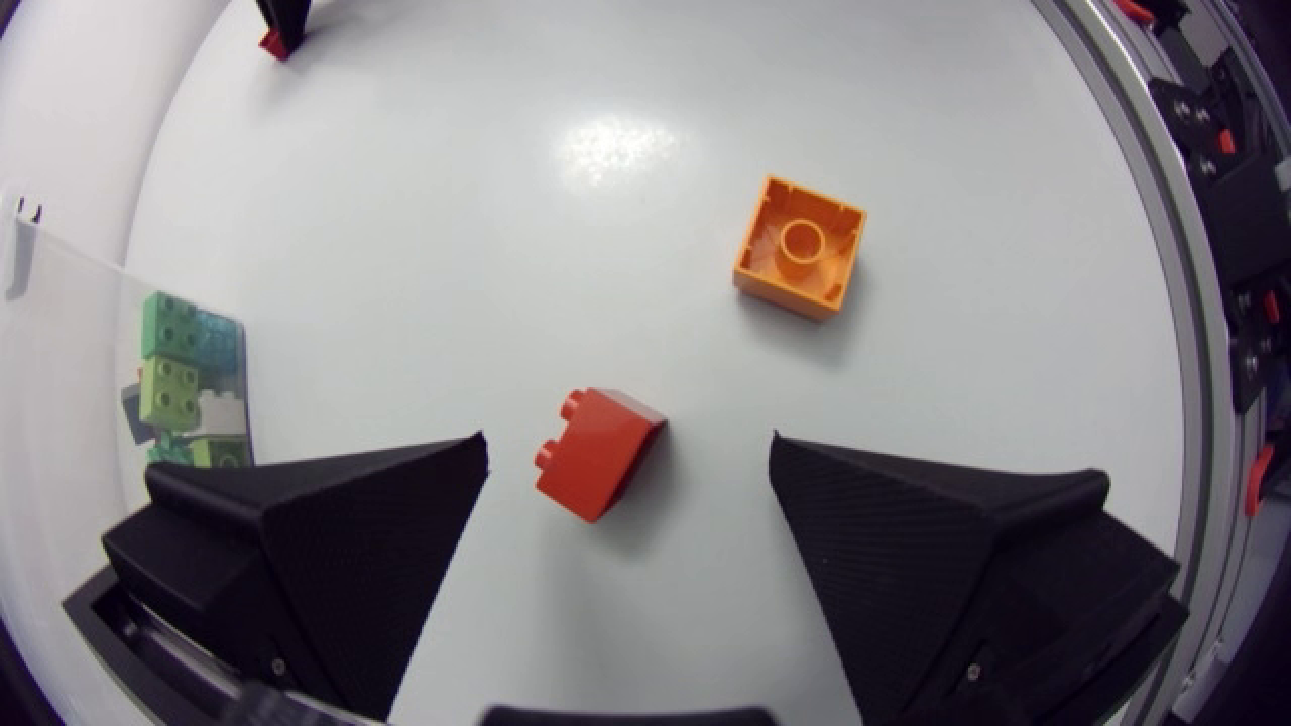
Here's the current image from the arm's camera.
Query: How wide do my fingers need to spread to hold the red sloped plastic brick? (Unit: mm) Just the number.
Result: 21
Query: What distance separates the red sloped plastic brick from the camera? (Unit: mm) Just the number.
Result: 112
